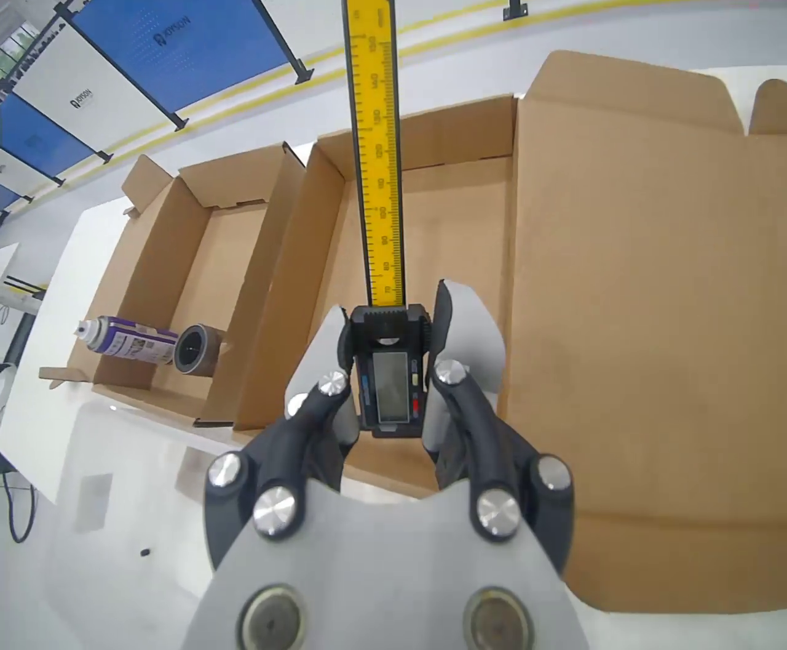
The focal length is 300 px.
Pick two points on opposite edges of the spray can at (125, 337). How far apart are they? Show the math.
Real span ≈ 4.4 cm
Endpoints: (120, 357), (130, 320)
Span in the image = sqrt((130 - 120)^2 + (357 - 320)^2) = 38 px
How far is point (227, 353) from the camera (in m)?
0.281
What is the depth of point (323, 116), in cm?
178.5
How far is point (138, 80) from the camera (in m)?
2.240
